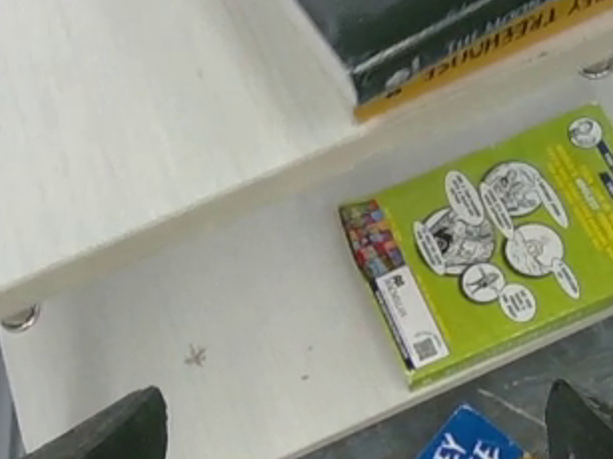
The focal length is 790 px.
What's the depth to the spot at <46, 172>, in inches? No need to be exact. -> 10 in
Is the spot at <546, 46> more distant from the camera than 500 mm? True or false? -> false
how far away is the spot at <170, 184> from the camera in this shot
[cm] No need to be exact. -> 25 cm
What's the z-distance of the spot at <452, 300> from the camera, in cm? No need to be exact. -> 49 cm
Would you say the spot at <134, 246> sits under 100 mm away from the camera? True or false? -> false
